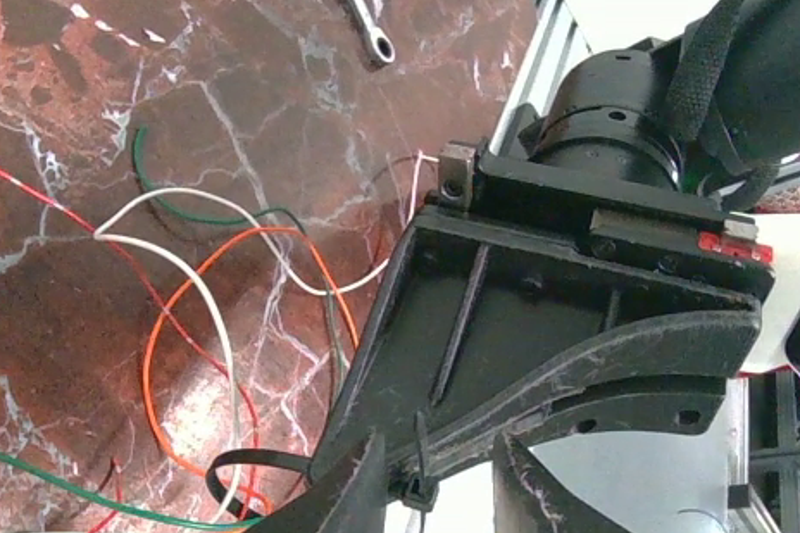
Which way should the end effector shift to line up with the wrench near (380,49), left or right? Left
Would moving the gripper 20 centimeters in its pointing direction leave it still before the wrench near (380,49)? Yes
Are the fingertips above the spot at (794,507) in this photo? Yes
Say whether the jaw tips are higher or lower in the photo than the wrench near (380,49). Lower
